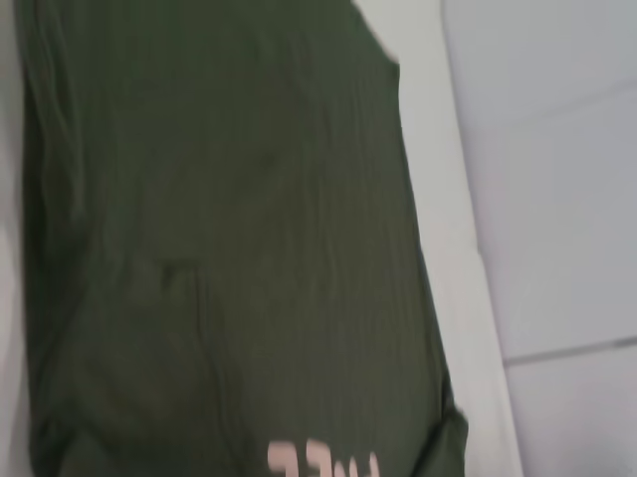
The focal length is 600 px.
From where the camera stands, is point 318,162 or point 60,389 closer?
point 60,389

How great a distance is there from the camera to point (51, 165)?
0.24 metres

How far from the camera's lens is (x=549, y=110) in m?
0.98

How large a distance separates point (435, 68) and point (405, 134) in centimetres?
29.9

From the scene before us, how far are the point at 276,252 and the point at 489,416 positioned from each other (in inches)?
20.02

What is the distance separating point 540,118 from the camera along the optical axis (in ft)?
3.24

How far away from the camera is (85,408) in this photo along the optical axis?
228mm

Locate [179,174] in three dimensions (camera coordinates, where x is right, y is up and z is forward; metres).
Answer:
(-0.067, 0.035, 0.311)

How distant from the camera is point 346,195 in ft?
1.69

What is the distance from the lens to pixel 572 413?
861 mm

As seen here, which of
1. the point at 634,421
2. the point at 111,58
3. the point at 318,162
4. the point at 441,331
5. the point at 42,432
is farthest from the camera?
the point at 634,421

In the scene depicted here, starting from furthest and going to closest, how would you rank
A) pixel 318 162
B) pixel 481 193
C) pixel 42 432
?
pixel 481 193 → pixel 318 162 → pixel 42 432

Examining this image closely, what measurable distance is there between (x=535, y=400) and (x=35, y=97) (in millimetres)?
831

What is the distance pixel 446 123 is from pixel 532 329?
0.35m

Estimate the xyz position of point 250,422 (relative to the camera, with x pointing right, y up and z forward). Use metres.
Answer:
(-0.032, -0.094, 0.316)

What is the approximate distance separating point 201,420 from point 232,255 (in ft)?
0.30

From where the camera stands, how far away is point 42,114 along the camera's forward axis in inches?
9.62

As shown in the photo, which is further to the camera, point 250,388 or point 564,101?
point 564,101

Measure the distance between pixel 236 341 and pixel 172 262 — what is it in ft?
0.20

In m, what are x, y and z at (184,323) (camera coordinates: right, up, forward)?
(-0.060, -0.038, 0.287)

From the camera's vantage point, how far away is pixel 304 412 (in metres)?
0.37

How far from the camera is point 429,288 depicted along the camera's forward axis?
646 mm

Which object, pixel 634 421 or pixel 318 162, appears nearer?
pixel 318 162
